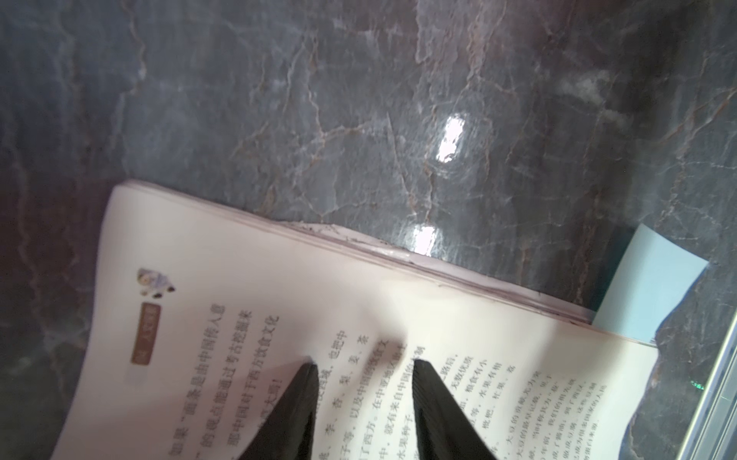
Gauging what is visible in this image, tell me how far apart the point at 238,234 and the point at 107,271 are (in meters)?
0.04

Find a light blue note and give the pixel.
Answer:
(654, 287)

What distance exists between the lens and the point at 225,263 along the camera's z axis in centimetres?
8.3

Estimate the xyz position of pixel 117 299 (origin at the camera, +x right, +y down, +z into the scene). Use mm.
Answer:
(-76, 20, 78)

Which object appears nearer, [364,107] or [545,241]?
[364,107]

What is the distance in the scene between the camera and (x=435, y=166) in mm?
99

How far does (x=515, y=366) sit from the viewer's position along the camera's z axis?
120 millimetres

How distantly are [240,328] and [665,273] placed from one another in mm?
215

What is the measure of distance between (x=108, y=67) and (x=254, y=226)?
0.180ft

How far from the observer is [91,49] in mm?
69

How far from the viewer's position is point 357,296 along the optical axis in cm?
9.5

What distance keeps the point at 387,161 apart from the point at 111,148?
0.08 m

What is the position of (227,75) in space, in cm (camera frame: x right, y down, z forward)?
(-4.2, -4.3, 7.8)

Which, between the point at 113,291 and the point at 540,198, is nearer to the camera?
the point at 113,291

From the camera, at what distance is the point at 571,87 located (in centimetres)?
11.0

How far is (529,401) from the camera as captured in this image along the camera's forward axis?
12.7 centimetres

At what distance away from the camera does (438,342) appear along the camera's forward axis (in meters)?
0.11

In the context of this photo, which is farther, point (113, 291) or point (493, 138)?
point (493, 138)
